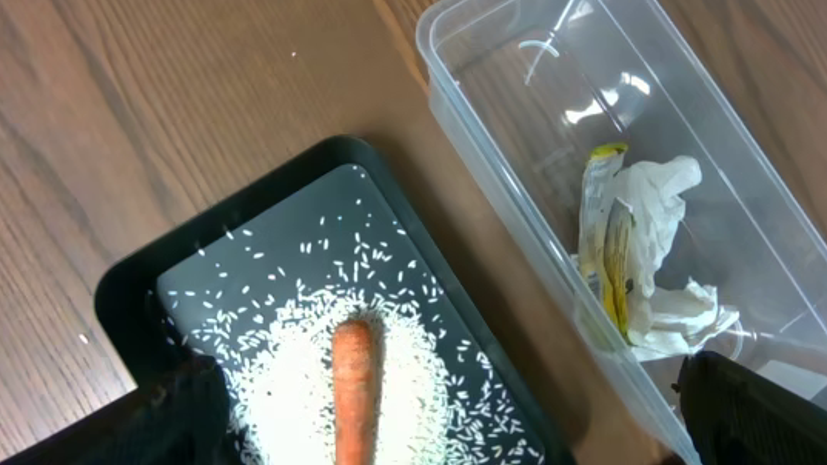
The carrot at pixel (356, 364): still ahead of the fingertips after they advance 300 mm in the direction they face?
no
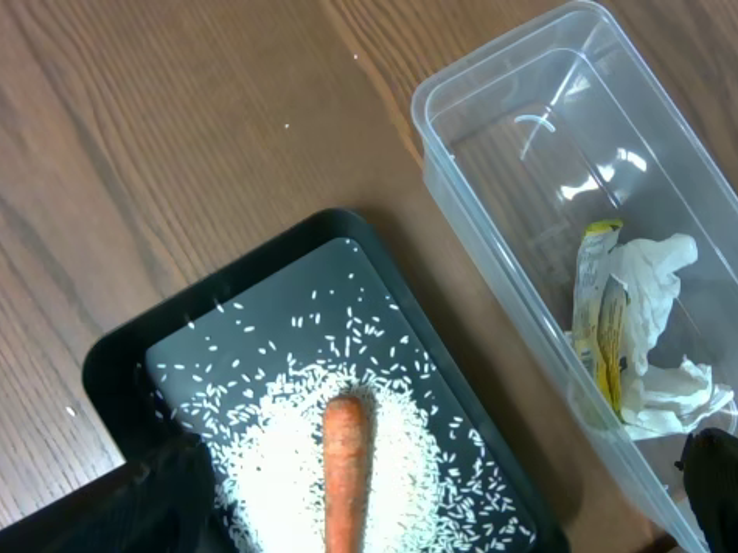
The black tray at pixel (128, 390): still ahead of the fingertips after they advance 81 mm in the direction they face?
yes
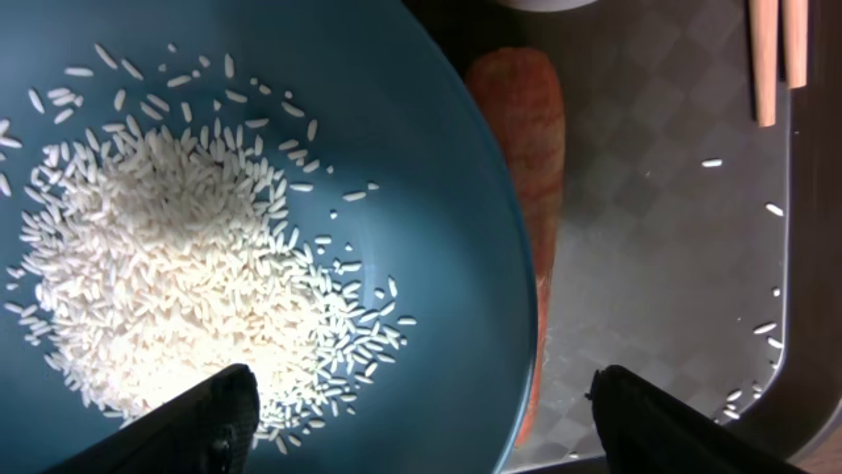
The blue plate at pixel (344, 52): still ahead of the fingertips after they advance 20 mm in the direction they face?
yes
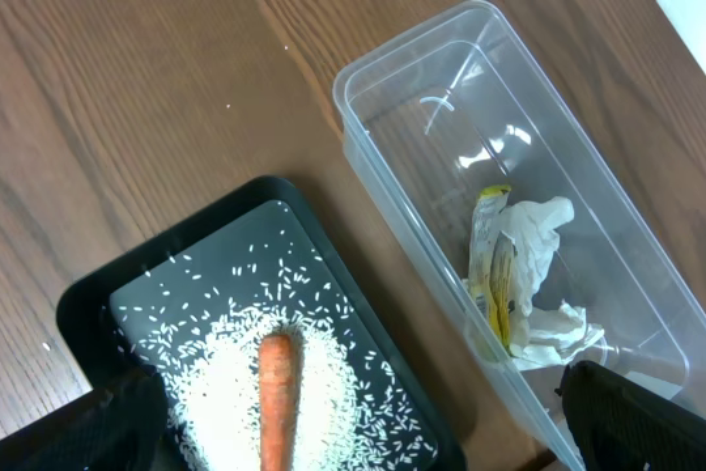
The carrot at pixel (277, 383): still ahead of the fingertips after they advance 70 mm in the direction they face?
yes
